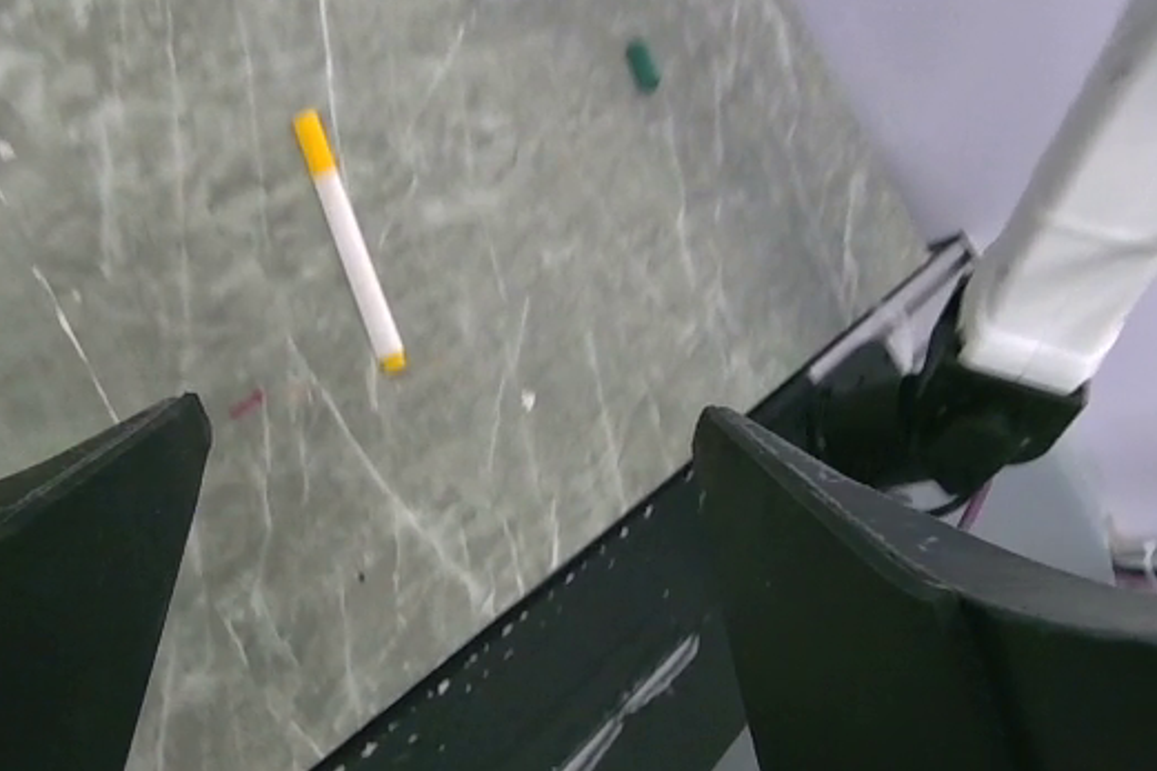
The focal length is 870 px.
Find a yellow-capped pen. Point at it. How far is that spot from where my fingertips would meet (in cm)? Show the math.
Where the fingertips would meet: pixel (448, 422), depth: about 14.9 cm
Yellow-capped pen: pixel (312, 134), depth: about 38.9 cm
Forward = object depth - fingertip depth = 38.9 - 14.9 = 24.0 cm
Right of the fingertips: about -7.1 cm
Down from the fingertips: about -10.0 cm
Total distance = sqrt(forward^2 + right^2 + down^2) = sqrt(24.0^2 + (-7.1)^2 + (-10.0)^2) = 27.0 cm
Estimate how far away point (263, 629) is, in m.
0.319
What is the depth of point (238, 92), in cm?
38.4
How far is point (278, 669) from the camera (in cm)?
31.8
